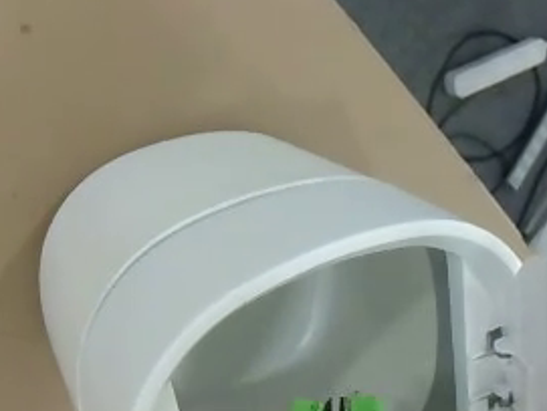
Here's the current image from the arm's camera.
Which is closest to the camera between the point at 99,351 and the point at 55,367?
The point at 99,351.
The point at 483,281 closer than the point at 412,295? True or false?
True.
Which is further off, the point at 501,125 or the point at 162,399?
The point at 501,125.
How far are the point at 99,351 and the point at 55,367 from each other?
Roughly 122 millimeters.
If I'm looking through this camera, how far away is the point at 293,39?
Roughly 301 millimeters.
